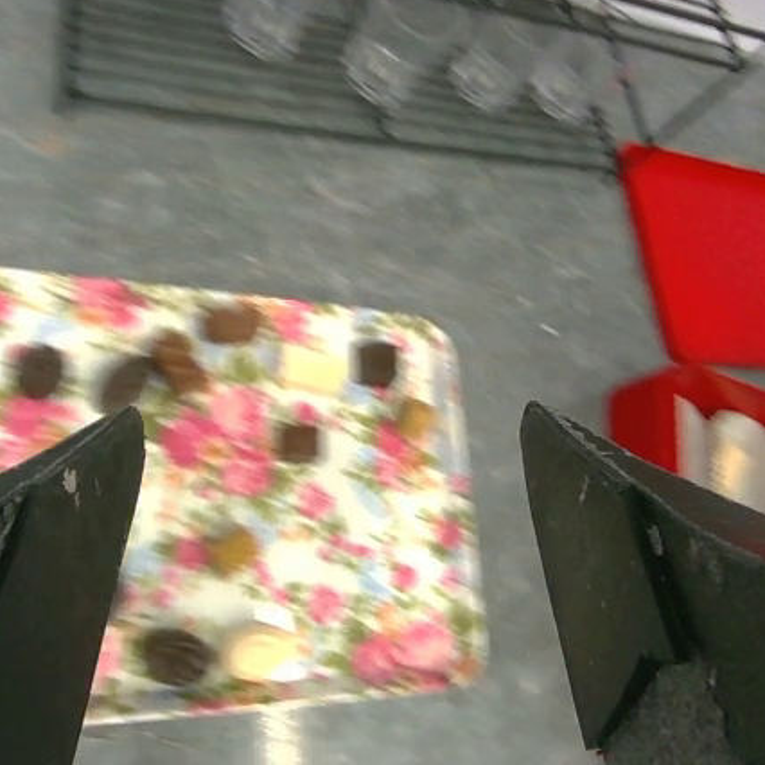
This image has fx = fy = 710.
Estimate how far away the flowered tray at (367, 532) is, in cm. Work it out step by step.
Real size ≈ 21.4 cm
Edges: (164, 716), (208, 292)
Apparent size = sqrt((208 - 164)^2 + (716 - 292)^2) = 426 px
Distance from the camera = focal length * real size / apparent size = 710 * 21.4 / 426 = 35.7 cm
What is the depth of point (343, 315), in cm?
43.1
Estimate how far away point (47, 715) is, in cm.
10.0
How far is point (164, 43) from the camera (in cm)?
46.2
